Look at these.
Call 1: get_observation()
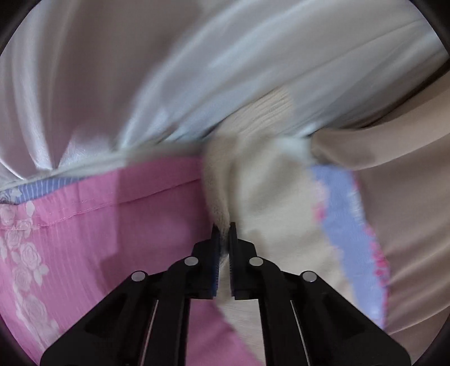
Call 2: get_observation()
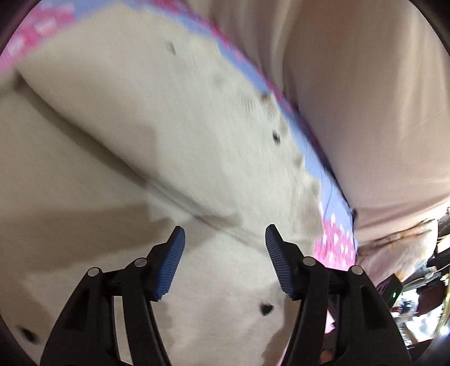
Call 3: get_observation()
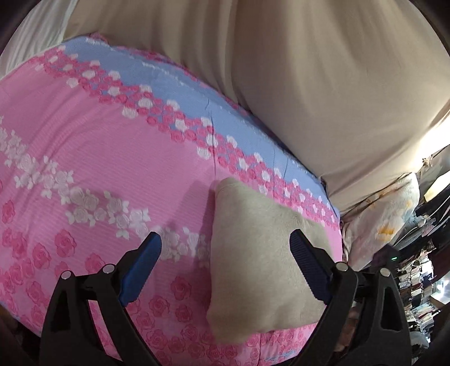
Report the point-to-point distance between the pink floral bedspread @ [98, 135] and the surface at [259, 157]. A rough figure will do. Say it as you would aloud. Four hundred forty-five millimetres
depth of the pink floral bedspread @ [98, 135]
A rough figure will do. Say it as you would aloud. Two hundred forty millimetres
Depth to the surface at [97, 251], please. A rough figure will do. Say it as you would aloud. One hundred seventy-three millimetres
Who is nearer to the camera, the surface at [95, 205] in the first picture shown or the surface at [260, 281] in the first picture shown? The surface at [260, 281] in the first picture shown
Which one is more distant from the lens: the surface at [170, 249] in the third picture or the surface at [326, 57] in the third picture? The surface at [326, 57] in the third picture
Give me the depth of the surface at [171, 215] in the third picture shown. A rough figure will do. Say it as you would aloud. Two hundred sixty-nine millimetres
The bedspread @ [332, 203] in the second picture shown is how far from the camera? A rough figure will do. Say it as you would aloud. Four hundred thirteen millimetres
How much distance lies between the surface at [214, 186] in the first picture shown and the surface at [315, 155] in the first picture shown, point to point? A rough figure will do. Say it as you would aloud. One hundred sixty-five millimetres
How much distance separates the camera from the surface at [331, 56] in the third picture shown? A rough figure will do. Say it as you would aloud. Two hundred ninety-six millimetres
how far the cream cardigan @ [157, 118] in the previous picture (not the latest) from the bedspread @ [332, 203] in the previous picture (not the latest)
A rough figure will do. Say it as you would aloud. Four hundred sixty-five millimetres
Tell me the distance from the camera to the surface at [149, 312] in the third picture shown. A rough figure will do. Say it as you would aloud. One hundred seventy-six millimetres
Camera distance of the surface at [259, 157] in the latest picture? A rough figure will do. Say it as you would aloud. Five hundred thirty millimetres
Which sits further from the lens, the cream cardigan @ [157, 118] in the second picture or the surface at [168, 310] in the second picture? The cream cardigan @ [157, 118] in the second picture
